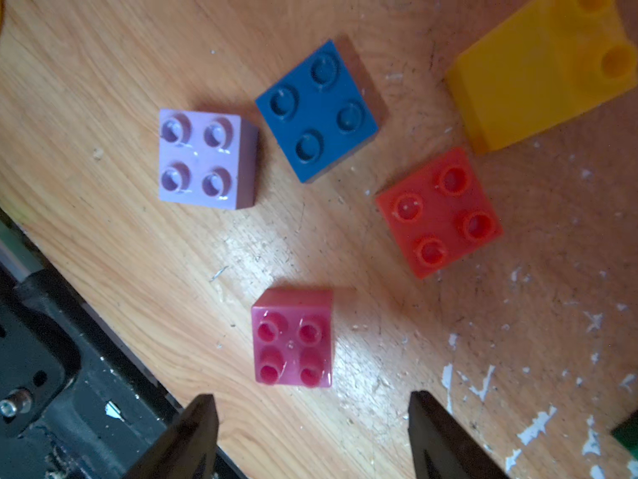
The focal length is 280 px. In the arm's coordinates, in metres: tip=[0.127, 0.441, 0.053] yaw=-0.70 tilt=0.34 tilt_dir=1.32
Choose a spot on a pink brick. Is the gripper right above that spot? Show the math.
Pink brick: at (292, 338)
Spot straight below the gripper: (319, 380)
Error right in the image ≈ -0.011 m
Error up in the image ≈ 0.015 m
Image right, in the arm's axes = (cos(yaw), sin(yaw)) = (cos(-0.70), sin(-0.70)) = (0.765, -0.644)
Image up, in the arm's axes = (-sin(yaw), cos(yaw)) = (0.644, 0.765)
Move = error right × image right + error up × image up = -0.011 × (0.765, -0.644) + 0.015 × (0.644, 0.765) = (0.001, 0.019) m
New position = tip + move = (0.127, 0.441) + (0.001, 0.019) = (0.128, 0.460) m
Distance to move = √(0.001² + 0.019²) = 0.019 m
Lined up (within 0.02 m)? 0.019 < 0.02, so yes
